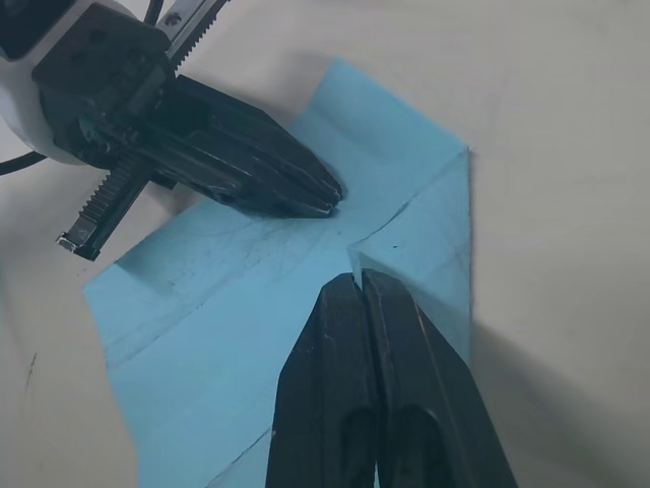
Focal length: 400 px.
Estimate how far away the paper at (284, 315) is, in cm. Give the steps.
Actual size ≈ 14.0 cm
Opposite edges: (137, 448), (467, 151)
Apparent size = sqrt((467 - 137)^2 + (448 - 151)^2) = 444 px
Distance from the camera = focal length * actual size / apparent size = 400 * 14.0 / 444 = 12.6 cm
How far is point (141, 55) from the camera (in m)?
0.12
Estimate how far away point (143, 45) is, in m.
0.12
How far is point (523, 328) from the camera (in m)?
0.10
